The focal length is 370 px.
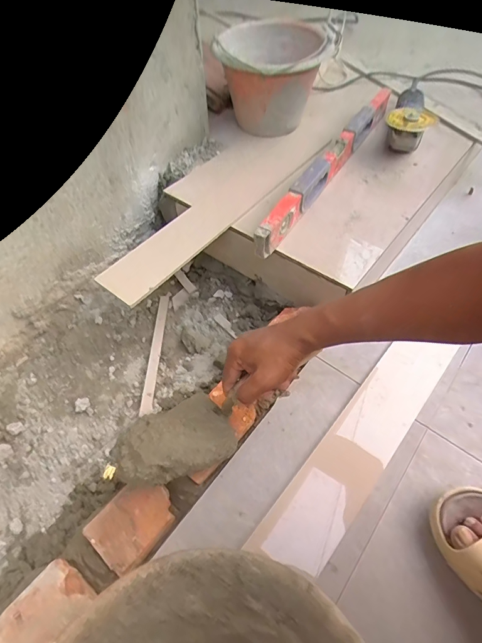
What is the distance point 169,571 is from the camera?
332 millimetres

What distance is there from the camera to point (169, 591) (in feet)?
1.097

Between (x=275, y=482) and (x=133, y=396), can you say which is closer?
(x=275, y=482)

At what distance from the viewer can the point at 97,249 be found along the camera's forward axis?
2.457 feet

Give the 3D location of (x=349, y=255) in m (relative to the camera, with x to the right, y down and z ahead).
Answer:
(0.181, -0.110, 0.617)

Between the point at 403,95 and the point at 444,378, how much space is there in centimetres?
67.8

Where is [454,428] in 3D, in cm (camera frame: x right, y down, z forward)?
(31.9, 16.0, 55.1)

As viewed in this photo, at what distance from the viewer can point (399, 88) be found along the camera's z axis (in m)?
0.910

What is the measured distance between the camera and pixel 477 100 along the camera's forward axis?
890 mm

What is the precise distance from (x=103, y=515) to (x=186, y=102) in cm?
74.1

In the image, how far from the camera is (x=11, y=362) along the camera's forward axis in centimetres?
67.3

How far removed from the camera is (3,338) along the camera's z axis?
2.182ft

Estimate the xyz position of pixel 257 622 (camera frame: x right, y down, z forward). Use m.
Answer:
(0.015, 0.276, 0.338)

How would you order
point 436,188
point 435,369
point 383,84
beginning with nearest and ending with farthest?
point 435,369, point 436,188, point 383,84

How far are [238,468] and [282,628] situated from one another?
0.664 feet

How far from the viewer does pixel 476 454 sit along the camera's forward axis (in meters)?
0.526

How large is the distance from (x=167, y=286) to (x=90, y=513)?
0.452 metres

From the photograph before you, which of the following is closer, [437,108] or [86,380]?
[86,380]

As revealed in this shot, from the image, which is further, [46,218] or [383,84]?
[383,84]

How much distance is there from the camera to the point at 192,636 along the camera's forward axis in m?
0.349

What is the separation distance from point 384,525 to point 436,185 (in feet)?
2.312

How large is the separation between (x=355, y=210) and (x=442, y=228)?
25.7 cm

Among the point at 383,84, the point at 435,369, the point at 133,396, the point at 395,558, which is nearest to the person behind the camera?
the point at 395,558
